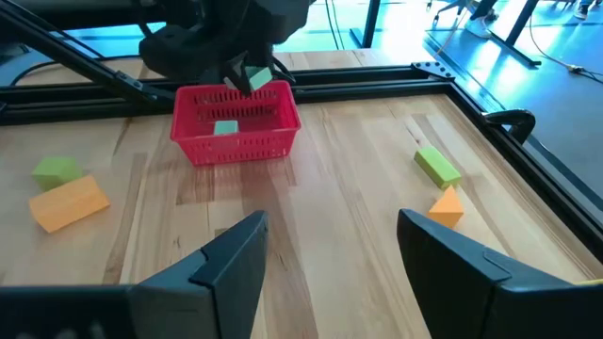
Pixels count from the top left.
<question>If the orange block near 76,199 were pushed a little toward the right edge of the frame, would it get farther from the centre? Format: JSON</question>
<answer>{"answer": "no"}</answer>
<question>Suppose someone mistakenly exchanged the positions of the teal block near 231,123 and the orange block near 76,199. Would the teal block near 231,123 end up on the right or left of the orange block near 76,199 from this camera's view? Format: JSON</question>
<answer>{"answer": "left"}</answer>
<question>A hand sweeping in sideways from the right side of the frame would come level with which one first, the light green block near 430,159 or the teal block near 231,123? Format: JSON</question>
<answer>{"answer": "the light green block"}</answer>
